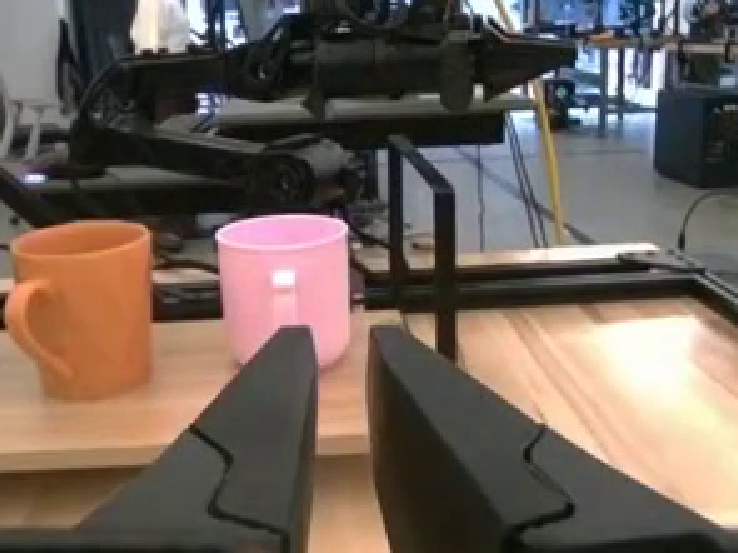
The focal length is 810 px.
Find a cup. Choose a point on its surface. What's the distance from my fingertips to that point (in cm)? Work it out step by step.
Where the fingertips would meet: at (352, 357), depth ~ 10.9 cm
Cup: at (283, 251), depth ~ 48.6 cm
Forward = object depth - fingertip depth = 48.6 - 10.9 = 37.7 cm
Right of the fingertips ~ -0.4 cm
Down from the fingertips ~ 0.1 cm
Total distance = sqrt(forward**2 + right**2 + down**2) = sqrt(37.7**2 + (-0.4)**2 + 0.1**2) = 37.7 cm
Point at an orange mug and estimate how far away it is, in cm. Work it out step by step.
Pixel: (76, 314)
Edge pixels: (78, 223), (78, 399)
Size in the image = 399 - 223 = 176 px
Physical size ~ 11.5 cm
Distance from the camera = focal length * physical size / size in the image = 810 * 11.5 / 176 = 52.9 cm
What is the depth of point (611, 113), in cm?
566.2
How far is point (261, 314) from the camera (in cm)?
50.3
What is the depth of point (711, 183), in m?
4.24
